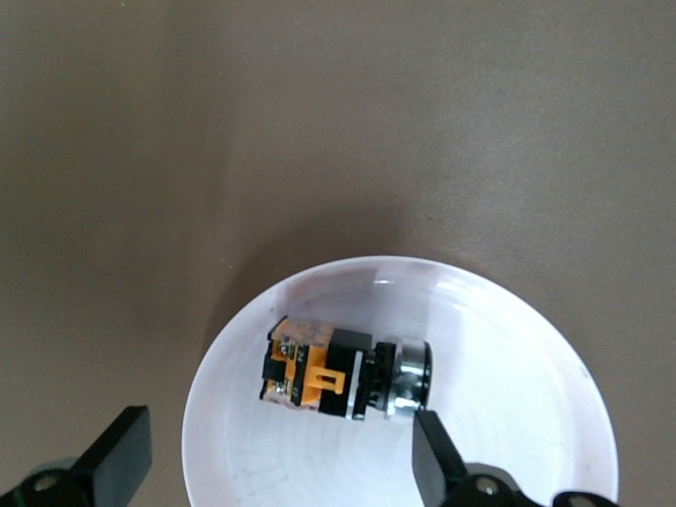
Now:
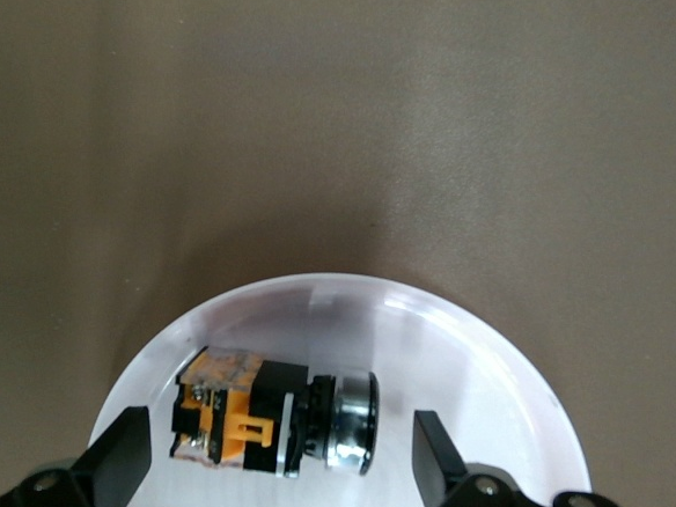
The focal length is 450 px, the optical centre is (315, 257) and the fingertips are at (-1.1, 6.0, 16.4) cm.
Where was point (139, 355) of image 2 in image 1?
[232, 321]
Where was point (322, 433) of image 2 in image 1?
[384, 387]
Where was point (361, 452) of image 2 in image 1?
[415, 405]
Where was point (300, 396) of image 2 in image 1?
[367, 354]
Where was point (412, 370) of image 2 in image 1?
[461, 342]
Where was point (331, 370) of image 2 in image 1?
[392, 338]
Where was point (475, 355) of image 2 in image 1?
[516, 333]
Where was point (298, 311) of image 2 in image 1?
[364, 289]
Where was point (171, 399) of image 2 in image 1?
[262, 352]
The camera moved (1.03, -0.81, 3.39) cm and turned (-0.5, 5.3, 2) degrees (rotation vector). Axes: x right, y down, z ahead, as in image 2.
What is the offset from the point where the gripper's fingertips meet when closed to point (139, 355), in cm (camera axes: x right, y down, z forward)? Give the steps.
Match in image 1: (232, 321)
Lens distortion: small
With the camera's turn undone = (232, 321) rotated by (0.5, -5.3, -2) degrees = (191, 322)
Shift in x = 191 - 139 = 52 px
Pixels from centre = 191 - 315 = -124 px
Depth = (focal length · move right - pixels from centre · move ahead) / shift = (450 · 1.03 - (-124) · 3.39) / 52 = (463.5 - (-420.36)) / 52 = 883.86 / 52 = 17.0 cm
Right of the camera = (x - centre x) · depth / focal length = (139 - 315) · 17.0 / 450 = -6.6 cm
Down from the camera = (y - centre y) · depth / focal length = (355 - 257) · 17.0 / 450 = 3.7 cm
Offset = (right, down, depth) - fingertips = (-6.6, 3.7, 17.0) - (-1.1, 6.0, 16.4) = (-5.5, -2.3, 0.6) cm
Between the fingers? no
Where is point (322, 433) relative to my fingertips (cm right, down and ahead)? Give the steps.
Match in image 1: (384, 387)
Lens distortion: small
With the camera's turn undone = (384, 387) rotated by (0.5, -5.3, -2) degrees = (346, 380)
Shift in y = 380 - 433 = -53 px
Pixels from centre = 380 - 257 = 123 px
Depth = (focal length · move down - pixels from centre · move ahead) / shift = (450 · (-0.81) - 123 · 3.39) / (-53) = (-364.5 - 416.97) / (-53) = -781.47 / (-53) = 14.7 cm
Right of the camera = (x - centre x) · depth / focal length = (322 - 315) · 14.7 / 450 = 0.2 cm
Down from the camera = (y - centre y) · depth / focal length = (433 - 257) · 14.7 / 450 = 5.7 cm
Offset = (right, down, depth) - fingertips = (0.2, 5.7, 14.7) - (-1.1, 6.0, 16.4) = (1.3, -0.3, -1.7) cm
Between the fingers? yes
